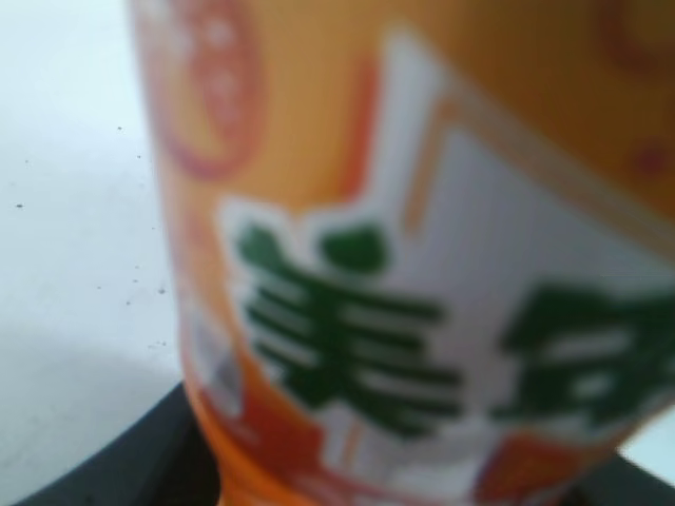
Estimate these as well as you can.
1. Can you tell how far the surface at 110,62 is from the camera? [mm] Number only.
311
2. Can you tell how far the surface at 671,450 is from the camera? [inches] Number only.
7.0
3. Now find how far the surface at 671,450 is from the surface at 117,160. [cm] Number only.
25.8
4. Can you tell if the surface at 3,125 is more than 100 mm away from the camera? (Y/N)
Y.
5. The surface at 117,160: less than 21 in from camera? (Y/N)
Y.
